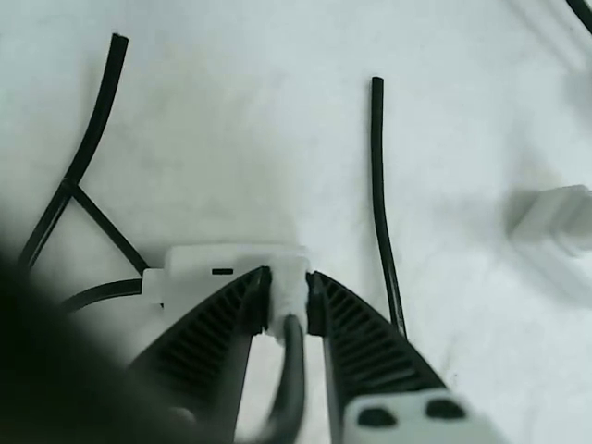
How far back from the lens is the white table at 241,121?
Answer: 157 mm
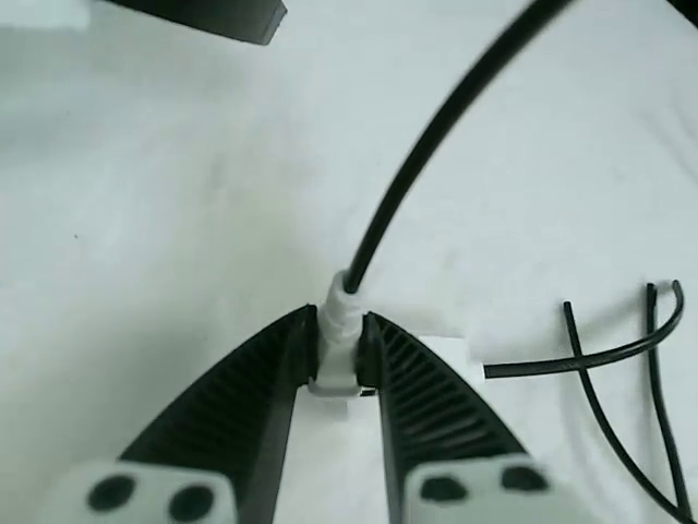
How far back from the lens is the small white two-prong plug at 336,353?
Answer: 128 mm
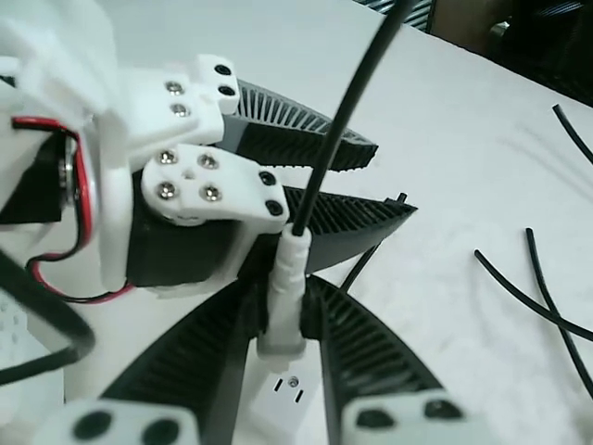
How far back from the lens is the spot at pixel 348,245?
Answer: 124 mm
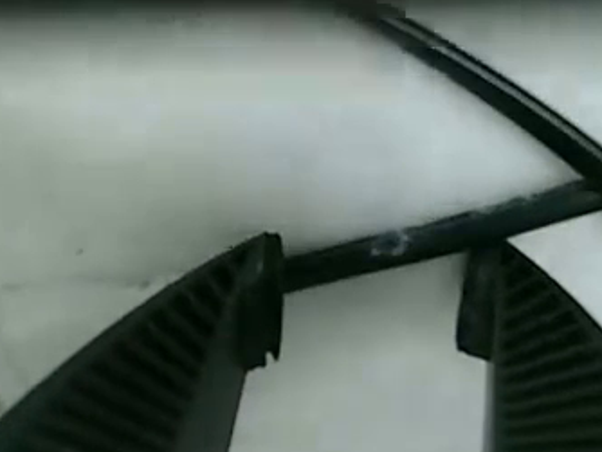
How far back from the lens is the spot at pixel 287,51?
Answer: 113 mm
